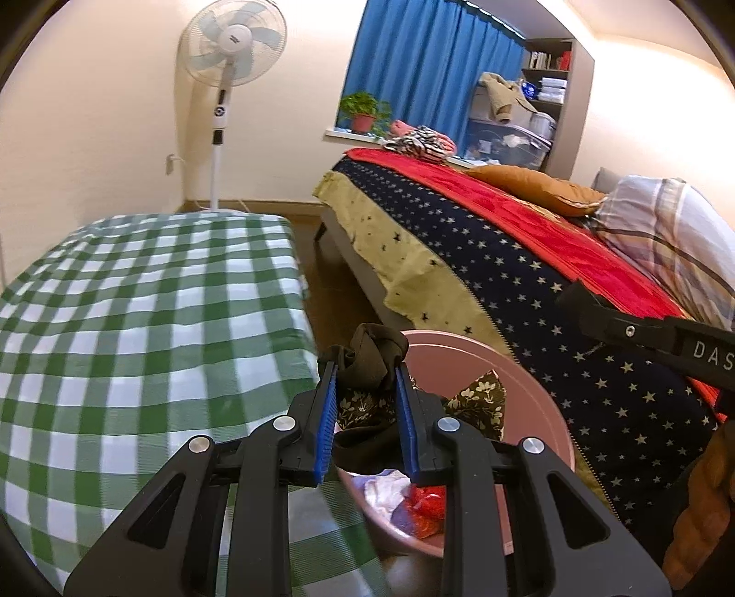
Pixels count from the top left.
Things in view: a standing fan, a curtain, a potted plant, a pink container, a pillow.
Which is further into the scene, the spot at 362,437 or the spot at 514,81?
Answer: the spot at 514,81
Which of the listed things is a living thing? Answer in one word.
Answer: Plant
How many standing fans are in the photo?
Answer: One fan
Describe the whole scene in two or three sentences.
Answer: A black gripper with blue pads holds a dark, crumpled piece of fabric above a round pink container with more fabric inside. On the left is a surface covered in green and white checks, and on the right is a bed with a star-patterned cover. A standing fan, a blue curtain and a potted plant are in the background.
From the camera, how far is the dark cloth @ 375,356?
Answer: roughly 0.108 metres
